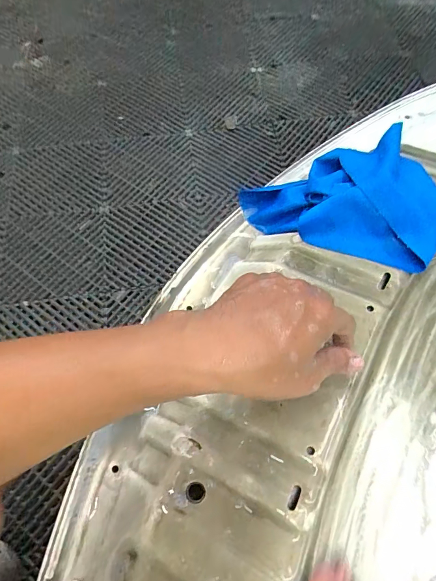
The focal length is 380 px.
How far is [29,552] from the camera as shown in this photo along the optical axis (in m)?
0.53

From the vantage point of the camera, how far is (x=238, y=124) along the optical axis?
2.948 ft

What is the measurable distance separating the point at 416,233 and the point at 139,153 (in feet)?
2.09

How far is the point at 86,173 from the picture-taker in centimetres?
82.5

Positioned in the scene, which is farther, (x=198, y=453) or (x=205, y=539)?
(x=198, y=453)

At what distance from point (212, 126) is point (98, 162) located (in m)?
0.28

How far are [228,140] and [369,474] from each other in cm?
76.5

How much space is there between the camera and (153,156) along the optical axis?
2.774 ft

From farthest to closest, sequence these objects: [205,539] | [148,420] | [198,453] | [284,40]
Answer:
[284,40], [148,420], [198,453], [205,539]

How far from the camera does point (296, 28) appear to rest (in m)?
1.07

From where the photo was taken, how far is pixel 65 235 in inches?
30.23

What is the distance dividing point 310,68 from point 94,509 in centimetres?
106.3

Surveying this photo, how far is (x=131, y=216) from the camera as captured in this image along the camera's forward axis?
787 mm

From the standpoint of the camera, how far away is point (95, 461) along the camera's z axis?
0.36 meters

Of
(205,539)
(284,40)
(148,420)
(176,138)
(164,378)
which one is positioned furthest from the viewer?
(284,40)

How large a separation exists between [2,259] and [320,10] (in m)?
1.10

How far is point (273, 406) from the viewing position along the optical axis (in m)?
0.34

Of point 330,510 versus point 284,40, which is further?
point 284,40

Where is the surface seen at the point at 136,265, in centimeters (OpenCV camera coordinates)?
(-16.0, -5.0, 74.6)

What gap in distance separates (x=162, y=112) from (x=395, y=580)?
94.5 cm

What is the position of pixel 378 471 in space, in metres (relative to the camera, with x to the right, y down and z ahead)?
(0.150, 0.169, 0.347)

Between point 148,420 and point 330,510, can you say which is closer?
point 330,510

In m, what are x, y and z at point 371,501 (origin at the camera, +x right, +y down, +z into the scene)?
(0.140, 0.192, 0.339)
